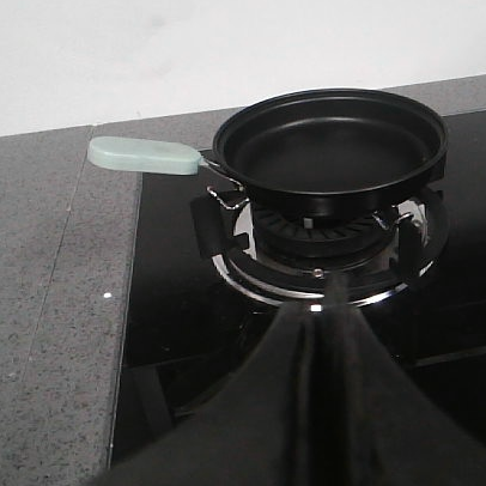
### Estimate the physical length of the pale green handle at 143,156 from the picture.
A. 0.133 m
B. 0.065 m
B

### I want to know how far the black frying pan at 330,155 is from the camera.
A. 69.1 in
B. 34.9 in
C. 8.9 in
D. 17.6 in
D

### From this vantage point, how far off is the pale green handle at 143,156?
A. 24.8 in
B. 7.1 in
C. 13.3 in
C

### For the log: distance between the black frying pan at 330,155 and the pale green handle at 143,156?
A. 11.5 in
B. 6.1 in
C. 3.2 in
B

